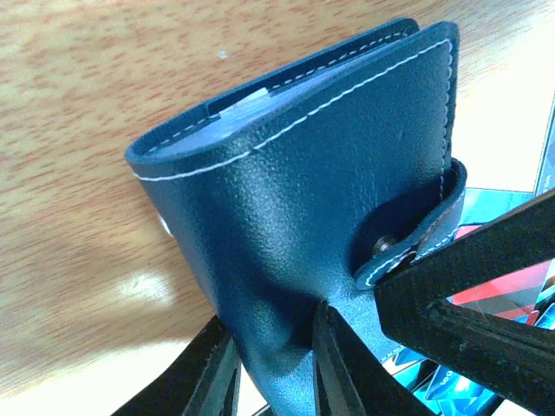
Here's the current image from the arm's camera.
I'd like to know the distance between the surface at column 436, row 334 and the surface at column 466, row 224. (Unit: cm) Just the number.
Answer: 7.2
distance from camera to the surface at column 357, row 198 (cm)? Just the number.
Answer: 7.7
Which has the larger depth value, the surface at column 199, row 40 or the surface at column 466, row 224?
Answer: surface at column 466, row 224
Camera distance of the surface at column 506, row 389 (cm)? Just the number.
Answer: 6.9
